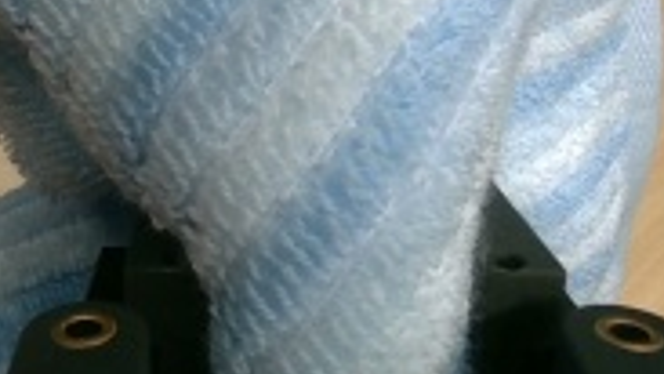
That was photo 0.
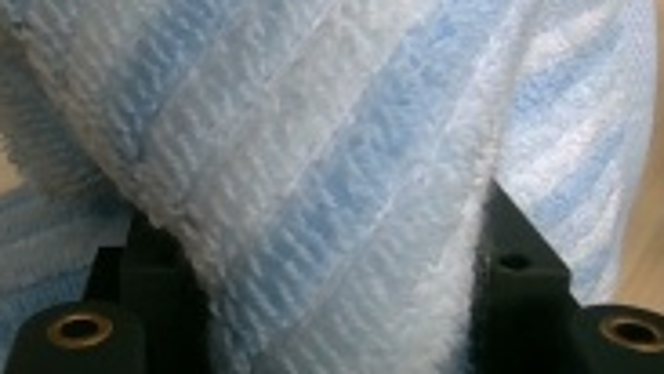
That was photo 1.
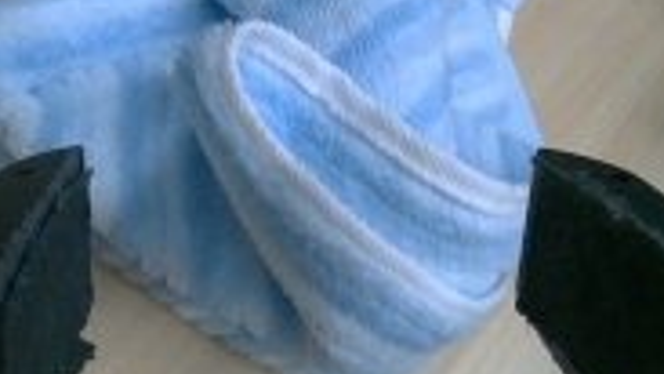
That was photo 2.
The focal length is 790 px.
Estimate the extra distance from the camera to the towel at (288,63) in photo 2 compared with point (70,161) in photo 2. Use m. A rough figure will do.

~0.05m.

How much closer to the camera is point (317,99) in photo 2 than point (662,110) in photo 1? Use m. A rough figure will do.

0.25m.

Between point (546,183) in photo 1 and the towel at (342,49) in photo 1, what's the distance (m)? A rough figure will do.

~0.05m.

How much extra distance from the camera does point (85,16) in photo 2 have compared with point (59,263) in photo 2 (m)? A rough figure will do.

~0.08m.

